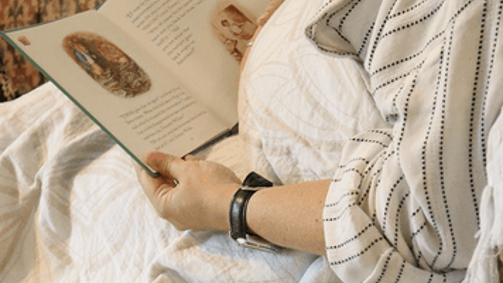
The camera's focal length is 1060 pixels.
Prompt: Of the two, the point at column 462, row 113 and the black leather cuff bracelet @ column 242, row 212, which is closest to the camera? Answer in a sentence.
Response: The point at column 462, row 113 is the nearer one.

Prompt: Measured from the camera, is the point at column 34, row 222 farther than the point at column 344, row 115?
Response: yes

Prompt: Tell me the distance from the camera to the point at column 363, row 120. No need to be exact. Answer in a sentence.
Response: It's roughly 99 cm from the lens.

